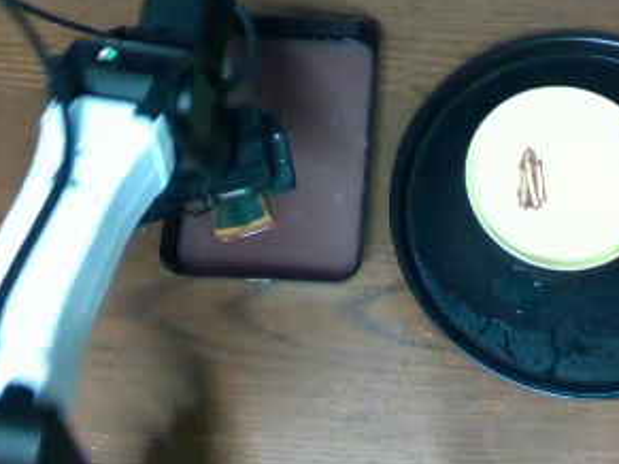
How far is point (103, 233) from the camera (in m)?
0.496
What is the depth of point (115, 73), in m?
0.548
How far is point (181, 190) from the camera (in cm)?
72.1
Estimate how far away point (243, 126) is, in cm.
73.1
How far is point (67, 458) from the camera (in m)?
0.437
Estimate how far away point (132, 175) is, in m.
0.520
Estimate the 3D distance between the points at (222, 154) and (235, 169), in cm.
3.5
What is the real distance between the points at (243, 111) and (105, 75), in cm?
19.4
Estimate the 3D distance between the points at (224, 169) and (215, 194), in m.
0.025
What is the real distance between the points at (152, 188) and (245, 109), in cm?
19.6
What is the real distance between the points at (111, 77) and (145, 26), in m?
0.086
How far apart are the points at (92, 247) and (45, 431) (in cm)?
10.3
